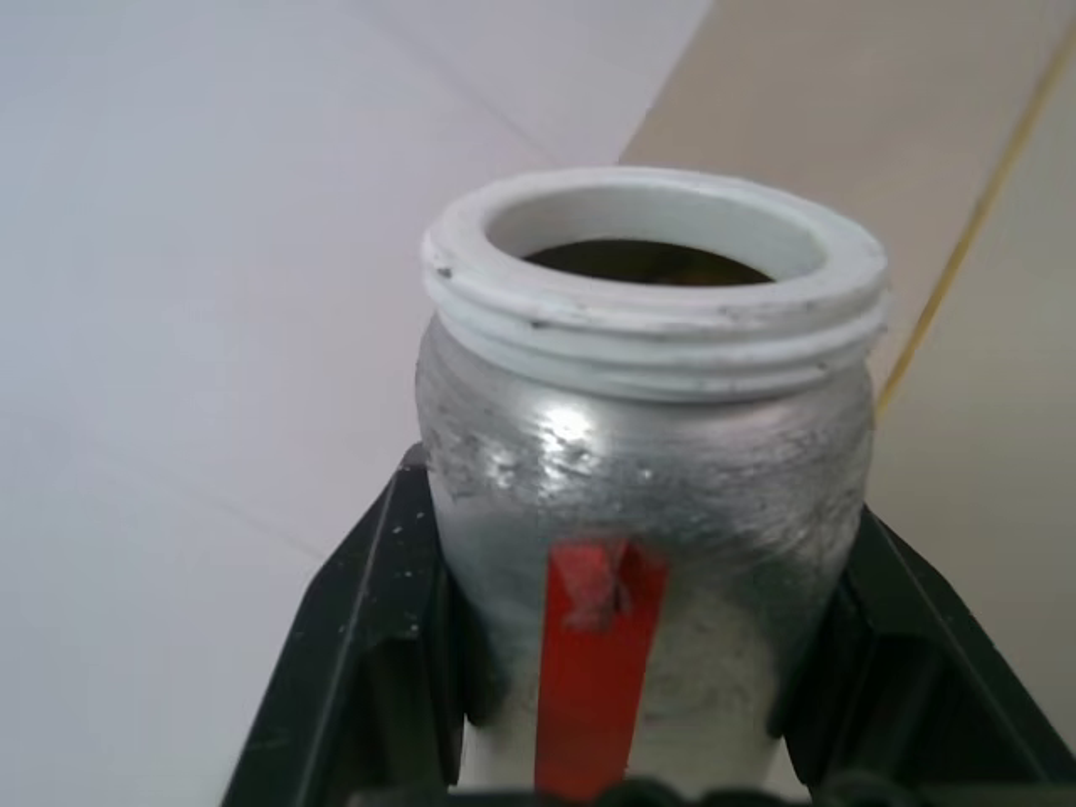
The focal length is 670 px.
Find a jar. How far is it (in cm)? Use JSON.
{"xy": [614, 402], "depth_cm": 5.3}
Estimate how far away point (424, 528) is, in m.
0.068
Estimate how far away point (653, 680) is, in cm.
5.9
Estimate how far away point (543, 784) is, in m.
0.067
